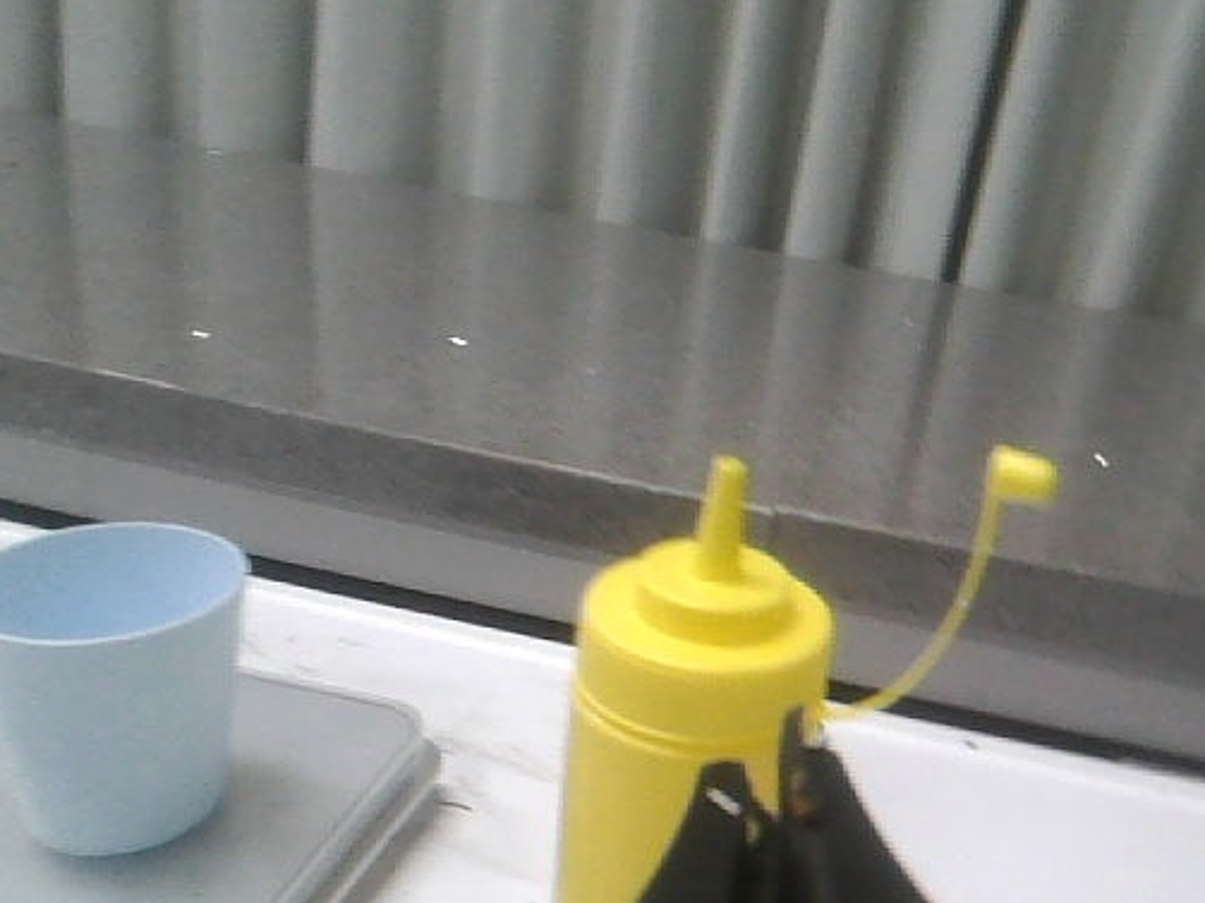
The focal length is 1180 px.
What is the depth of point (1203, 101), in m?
0.985
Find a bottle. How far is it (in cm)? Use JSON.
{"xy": [652, 770], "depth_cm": 28.6}
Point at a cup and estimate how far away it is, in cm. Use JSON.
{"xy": [113, 679], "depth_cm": 31.8}
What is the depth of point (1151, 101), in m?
0.979
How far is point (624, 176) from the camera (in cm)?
110.4
